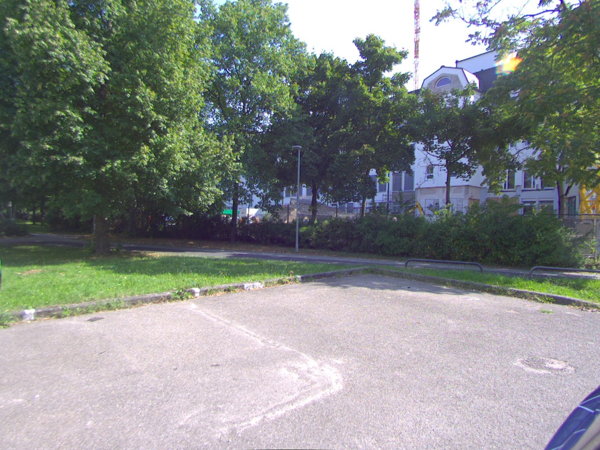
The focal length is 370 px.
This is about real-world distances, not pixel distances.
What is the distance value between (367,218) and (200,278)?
1012 cm

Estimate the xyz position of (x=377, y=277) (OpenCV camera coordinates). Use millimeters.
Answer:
(1918, 1249, 9304)

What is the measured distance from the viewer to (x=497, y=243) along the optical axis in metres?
13.4

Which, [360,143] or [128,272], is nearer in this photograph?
[128,272]

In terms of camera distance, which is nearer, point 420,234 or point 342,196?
point 420,234

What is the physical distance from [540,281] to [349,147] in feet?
34.9

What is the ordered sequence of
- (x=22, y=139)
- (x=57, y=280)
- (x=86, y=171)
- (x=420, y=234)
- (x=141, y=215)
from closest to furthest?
(x=57, y=280) → (x=22, y=139) → (x=86, y=171) → (x=420, y=234) → (x=141, y=215)

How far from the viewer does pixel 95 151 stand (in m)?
10.3

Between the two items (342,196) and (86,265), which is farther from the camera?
(342,196)

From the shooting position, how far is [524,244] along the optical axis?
13131mm

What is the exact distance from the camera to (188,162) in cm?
1201

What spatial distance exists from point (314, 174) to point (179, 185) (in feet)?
26.9

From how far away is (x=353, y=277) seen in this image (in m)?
9.16

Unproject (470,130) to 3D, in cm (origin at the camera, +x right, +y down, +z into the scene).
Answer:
(694, -371, 1530)

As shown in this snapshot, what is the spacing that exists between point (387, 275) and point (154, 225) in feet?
65.2

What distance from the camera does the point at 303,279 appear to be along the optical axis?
868cm

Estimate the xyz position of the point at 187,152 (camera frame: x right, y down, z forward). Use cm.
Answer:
(-380, -235, 1245)

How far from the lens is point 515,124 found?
15100mm

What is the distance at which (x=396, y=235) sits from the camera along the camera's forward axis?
1546 centimetres

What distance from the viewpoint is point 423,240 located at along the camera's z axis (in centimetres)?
1458

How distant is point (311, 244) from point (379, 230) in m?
3.65

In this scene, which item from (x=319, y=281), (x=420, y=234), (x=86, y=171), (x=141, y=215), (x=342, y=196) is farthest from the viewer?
(x=141, y=215)

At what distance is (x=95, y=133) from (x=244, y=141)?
289 inches
